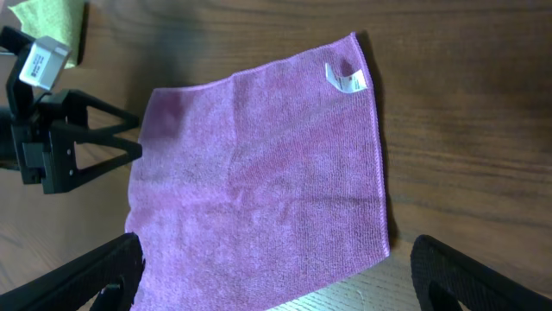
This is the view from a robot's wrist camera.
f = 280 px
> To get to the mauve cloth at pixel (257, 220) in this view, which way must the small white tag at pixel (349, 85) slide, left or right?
left
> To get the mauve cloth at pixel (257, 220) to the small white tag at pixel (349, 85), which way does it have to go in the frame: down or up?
up
